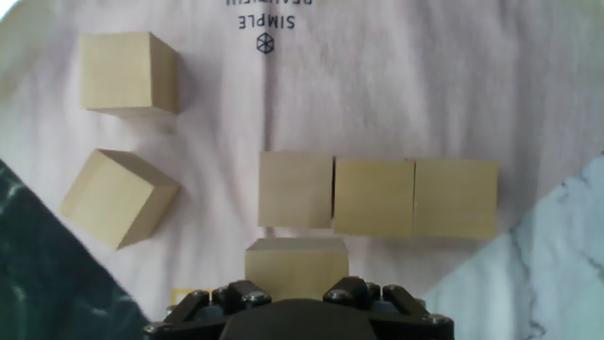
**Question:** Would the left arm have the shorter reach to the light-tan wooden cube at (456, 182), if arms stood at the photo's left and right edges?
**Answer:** no

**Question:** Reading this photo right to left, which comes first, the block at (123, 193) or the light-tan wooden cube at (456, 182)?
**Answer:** the light-tan wooden cube

